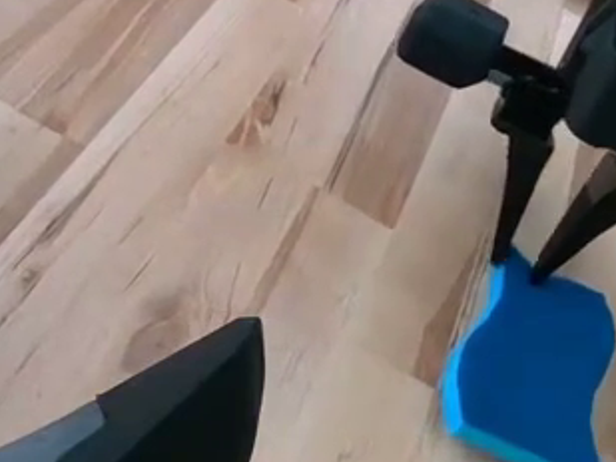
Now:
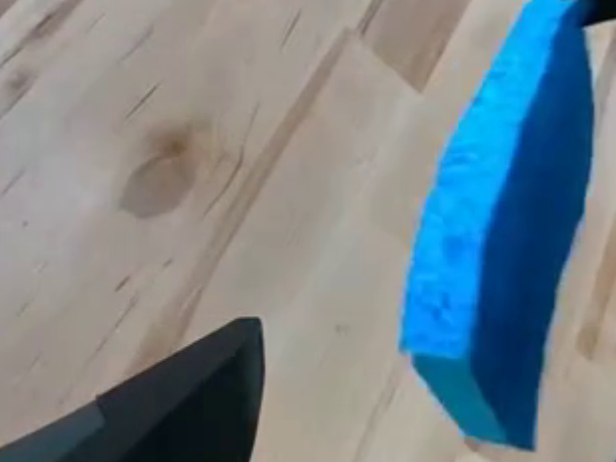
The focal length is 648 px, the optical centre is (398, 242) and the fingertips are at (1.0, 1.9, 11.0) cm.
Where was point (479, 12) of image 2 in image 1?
[442, 148]
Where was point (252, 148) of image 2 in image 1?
[238, 302]
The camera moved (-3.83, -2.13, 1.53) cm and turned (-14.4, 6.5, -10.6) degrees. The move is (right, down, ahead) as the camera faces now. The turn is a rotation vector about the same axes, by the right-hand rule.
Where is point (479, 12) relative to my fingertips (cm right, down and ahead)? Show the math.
Match in image 1: (442, 148)
Lens distortion: small
Without the rotation = (442, 148) rotated by (14.4, -6.5, 10.6) degrees = (402, -23)
Shift in x = 402 - 479 = -77 px
Pixels from centre = 402 - 398 = 4 px
Depth = (focal length * move right - pixels from centre * move ahead) / shift = (648 * (-3.83) - 4 * 1.53) / (-77) = (-2481.84 - 6.12) / (-77) = -2487.96 / (-77) = 32.3 cm
Right of the camera = (x - centre x) * depth / focal length = (479 - 398) * 32.3 / 648 = 4.0 cm
Down from the camera = (y - centre y) * depth / focal length = (12 - 242) * 32.3 / 648 = -11.5 cm
From the fingertips = (right, down, depth) - fingertips = (4.0, -11.5, 32.3) - (1.0, 1.9, 11.0) = (3.0, -13.4, 21.3) cm
Between the fingers? no
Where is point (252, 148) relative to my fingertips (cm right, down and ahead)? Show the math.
Match in image 1: (238, 302)
Lens distortion: small
Without the rotation = (238, 302) rotated by (14.4, -6.5, 10.6) degrees = (161, 99)
Shift in x = 161 - 252 = -91 px
Pixels from centre = 161 - 398 = -237 px
Depth = (focal length * move right - pixels from centre * move ahead) / shift = (648 * (-3.83) - (-237) * 1.53) / (-91) = (-2481.84 - (-362.61)) / (-91) = -2119.23 / (-91) = 23.3 cm
Right of the camera = (x - centre x) * depth / focal length = (252 - 398) * 23.3 / 648 = -5.2 cm
Down from the camera = (y - centre y) * depth / focal length = (148 - 242) * 23.3 / 648 = -3.4 cm
From the fingertips = (right, down, depth) - fingertips = (-5.2, -3.4, 23.3) - (1.0, 1.9, 11.0) = (-6.2, -5.3, 12.3) cm
Between the fingers? no
